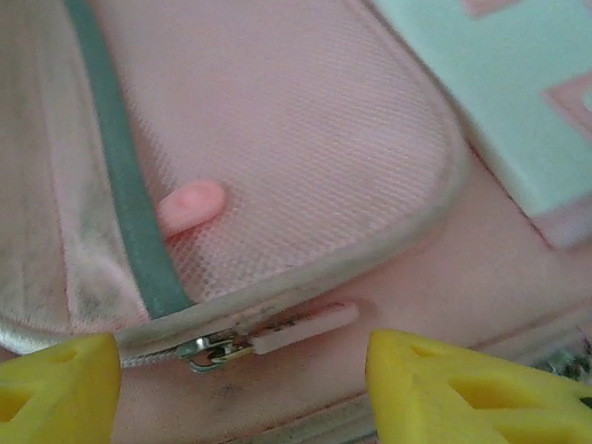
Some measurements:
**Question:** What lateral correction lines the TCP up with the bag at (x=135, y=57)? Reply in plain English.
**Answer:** The off-center distance of the bag at (x=135, y=57) from the gripper centerline is 3.7 centimeters to the left.

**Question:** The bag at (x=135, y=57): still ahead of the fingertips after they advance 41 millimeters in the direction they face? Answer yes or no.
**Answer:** Yes

